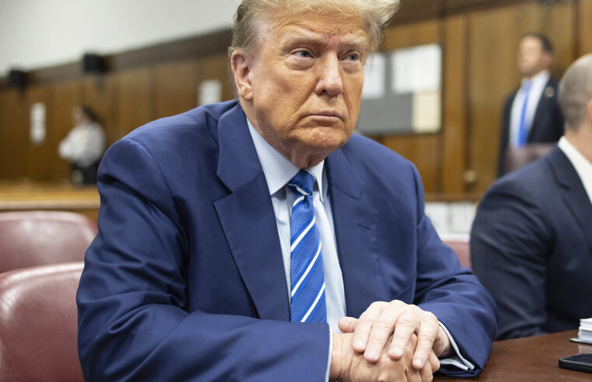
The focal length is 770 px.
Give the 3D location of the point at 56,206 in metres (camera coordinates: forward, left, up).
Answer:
(4.25, 1.31, -0.08)

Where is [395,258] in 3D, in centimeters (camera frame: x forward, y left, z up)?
(161, -21, -14)

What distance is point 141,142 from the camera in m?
1.44

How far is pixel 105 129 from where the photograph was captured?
11831mm

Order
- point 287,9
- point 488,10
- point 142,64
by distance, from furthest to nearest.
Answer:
point 142,64
point 488,10
point 287,9

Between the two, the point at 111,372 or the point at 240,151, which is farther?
the point at 240,151

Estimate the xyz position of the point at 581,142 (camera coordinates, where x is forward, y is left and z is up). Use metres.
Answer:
(2.49, -0.93, 0.16)

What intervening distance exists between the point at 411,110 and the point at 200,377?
6.46 meters

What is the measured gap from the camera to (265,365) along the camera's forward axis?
115 cm

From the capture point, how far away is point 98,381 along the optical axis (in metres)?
1.24

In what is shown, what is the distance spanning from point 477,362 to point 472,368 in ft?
0.05

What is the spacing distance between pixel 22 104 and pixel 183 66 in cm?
532

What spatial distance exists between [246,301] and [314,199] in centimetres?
28

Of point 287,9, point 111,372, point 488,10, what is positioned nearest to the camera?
point 111,372

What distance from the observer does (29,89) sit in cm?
1408

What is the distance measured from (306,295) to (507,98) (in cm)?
545

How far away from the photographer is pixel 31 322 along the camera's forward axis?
1.63 m

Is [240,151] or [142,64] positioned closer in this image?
[240,151]

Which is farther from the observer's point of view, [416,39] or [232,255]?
[416,39]

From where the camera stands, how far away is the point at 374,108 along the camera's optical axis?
305 inches

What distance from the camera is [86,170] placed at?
11.3m

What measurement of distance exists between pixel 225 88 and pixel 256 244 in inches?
330

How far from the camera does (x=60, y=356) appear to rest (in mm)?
1649
